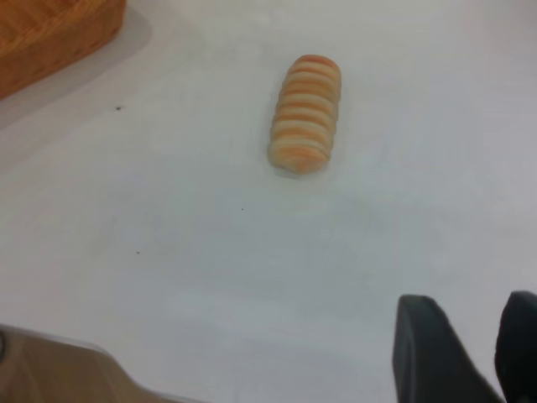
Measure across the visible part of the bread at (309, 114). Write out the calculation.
Real size ≈ 6.5 cm
Endpoints: (275, 108), (337, 120)
Size in the image = sqrt((337 - 275)^2 + (120 - 108)^2) = 63 px
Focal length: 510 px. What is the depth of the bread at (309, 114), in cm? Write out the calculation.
Distance = focal length * real size / size in the image = 510 * 6.5 / 63 = 52.6 cm
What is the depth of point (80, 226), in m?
0.47
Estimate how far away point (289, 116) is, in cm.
50.5
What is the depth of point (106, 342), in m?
0.42
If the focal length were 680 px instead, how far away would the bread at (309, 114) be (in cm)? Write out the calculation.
Distance = focal length * real size / size in the image = 680 * 6.5 / 63 = 70.2 cm
